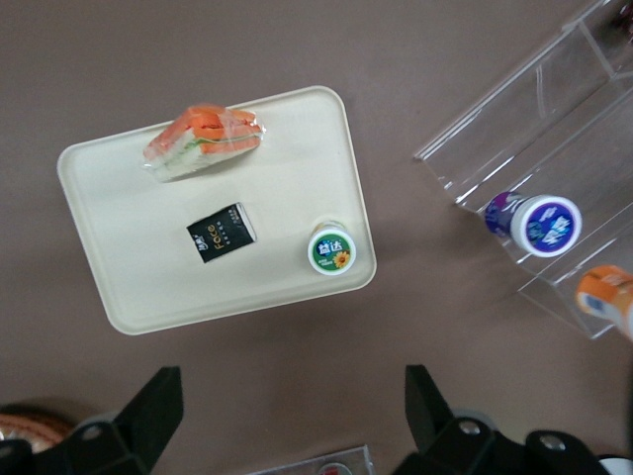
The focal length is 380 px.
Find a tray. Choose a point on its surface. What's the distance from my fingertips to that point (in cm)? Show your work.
Where the fingertips would meet: pixel (296, 369), depth ≈ 15.5 cm
Tray: pixel (119, 257), depth ≈ 52.4 cm
Forward = object depth - fingertip depth = 52.4 - 15.5 = 36.9 cm
Right of the fingertips ≈ -26.9 cm
Down from the fingertips ≈ -2.6 cm
Straight-line distance = √(forward² + right² + down²) = √(36.9² + (-26.9)² + (-2.6)²) = 45.7 cm
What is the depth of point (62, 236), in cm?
52.1
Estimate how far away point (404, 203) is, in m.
0.51
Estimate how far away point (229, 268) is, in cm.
52.3
